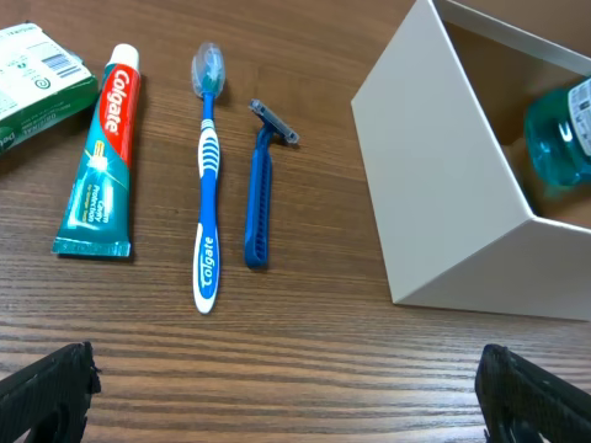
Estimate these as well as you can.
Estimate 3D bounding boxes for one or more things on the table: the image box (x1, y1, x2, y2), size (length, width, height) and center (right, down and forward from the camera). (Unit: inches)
toothpaste tube: [52, 44, 140, 257], [5.3, 1.2, 0.8], [-3.9, -1.7, 8.7] in
blue toothbrush: [192, 42, 225, 314], [7.1, 0.8, 0.9], [-2.1, -1.4, 9.3] in

